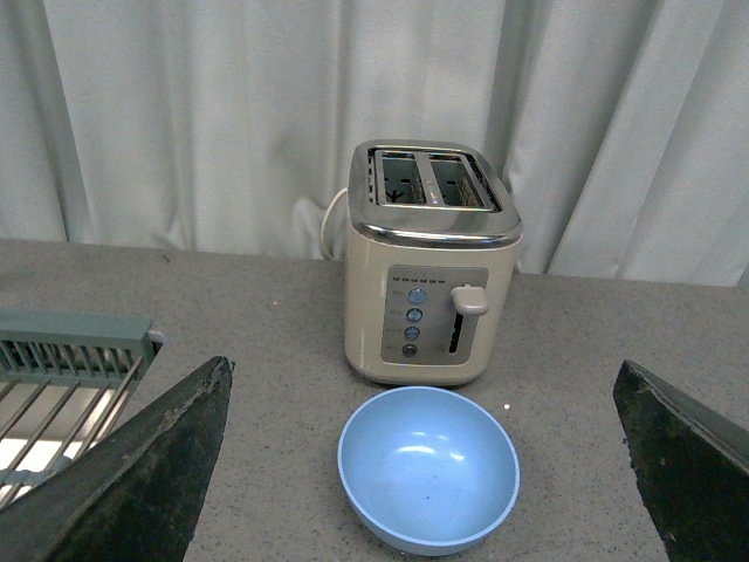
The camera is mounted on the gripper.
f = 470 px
Operator: How far to the left or right of where the gripper is pointing is the blue bowl located at 430,470 (millimeters)?
Robot: right: 38
Operator: camera image wise should i go up or down to be aiming at the blue bowl located at 430,470
Robot: down
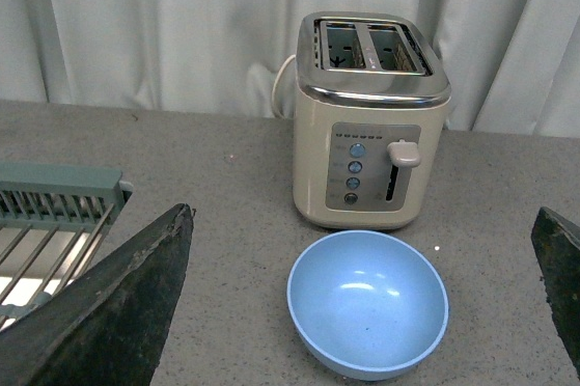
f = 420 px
Operator: How far to the left or right of where the gripper is pointing is the blue bowl located at 368,304 (millimeters)?
Robot: right: 38
Operator: camera image wise should i go up or down to be aiming at the blue bowl located at 368,304
Robot: down
